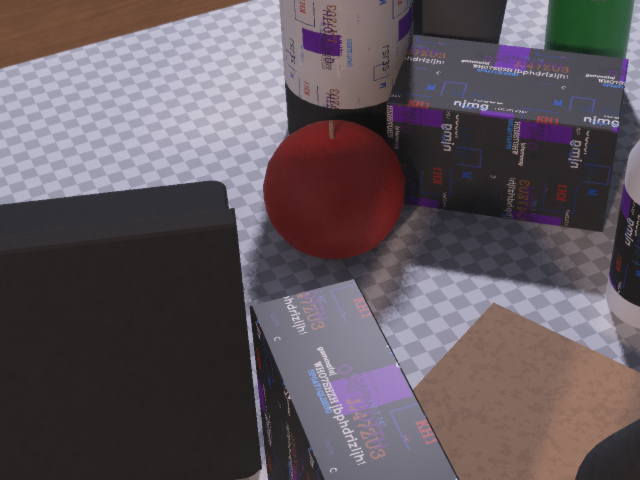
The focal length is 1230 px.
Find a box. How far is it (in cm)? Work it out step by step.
Location: (507, 130)
Endpoints: (386, 112), (615, 145)
Apparent size = √((615 - 386)² + (145 - 112)²) = 231 px
Actual size ≈ 12.2 cm
Depth = focal length × actual size / apparent size = 1230 × 12.2 / 231 = 65.0 cm
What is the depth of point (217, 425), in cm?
51.6
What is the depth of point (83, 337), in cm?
44.6
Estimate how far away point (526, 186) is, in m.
0.671
